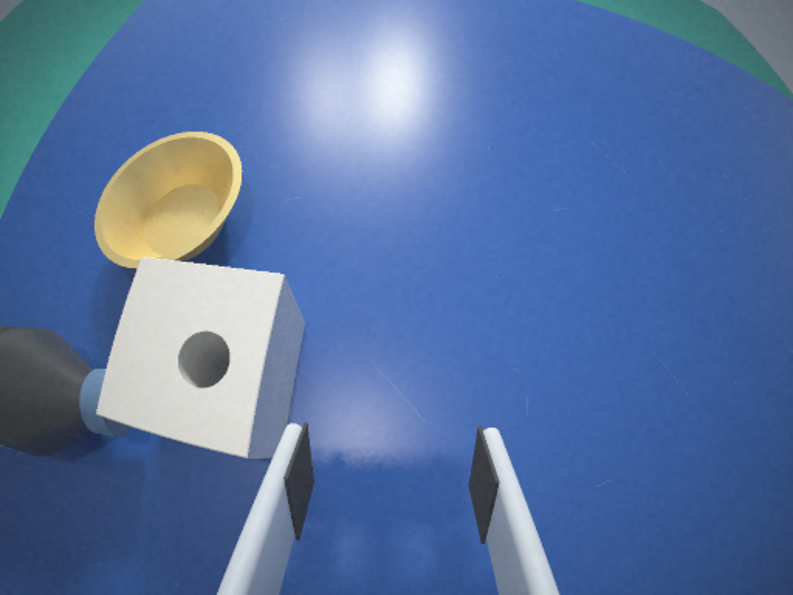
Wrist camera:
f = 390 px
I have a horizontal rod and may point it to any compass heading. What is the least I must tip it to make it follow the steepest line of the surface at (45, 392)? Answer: 29 degrees.
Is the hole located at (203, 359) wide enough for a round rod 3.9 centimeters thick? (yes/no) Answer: No.
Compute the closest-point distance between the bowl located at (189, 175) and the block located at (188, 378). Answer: 0.9 centimeters.
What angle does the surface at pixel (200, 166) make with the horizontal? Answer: 58 degrees.
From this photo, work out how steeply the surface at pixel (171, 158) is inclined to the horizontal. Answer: 58 degrees.
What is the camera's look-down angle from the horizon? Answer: 67 degrees.
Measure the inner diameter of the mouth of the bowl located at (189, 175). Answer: 8.5 centimeters.
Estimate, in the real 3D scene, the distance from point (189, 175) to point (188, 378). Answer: 14.5 centimeters.
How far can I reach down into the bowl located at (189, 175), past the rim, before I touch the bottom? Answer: 2.6 centimeters.
